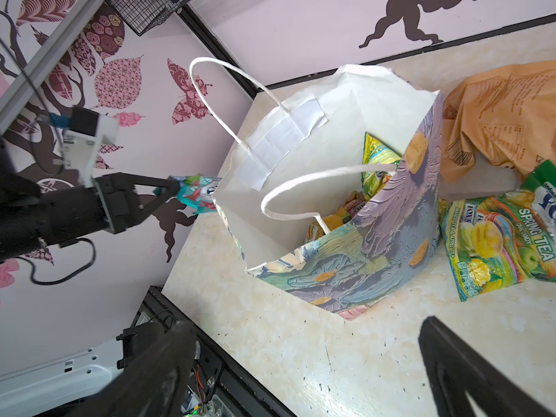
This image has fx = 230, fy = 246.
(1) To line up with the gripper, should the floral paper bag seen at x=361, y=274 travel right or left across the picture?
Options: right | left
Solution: left
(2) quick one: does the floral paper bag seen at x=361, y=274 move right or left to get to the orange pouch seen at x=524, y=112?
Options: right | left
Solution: right
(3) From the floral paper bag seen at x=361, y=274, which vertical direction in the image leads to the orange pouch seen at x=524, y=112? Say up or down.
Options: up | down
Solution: up
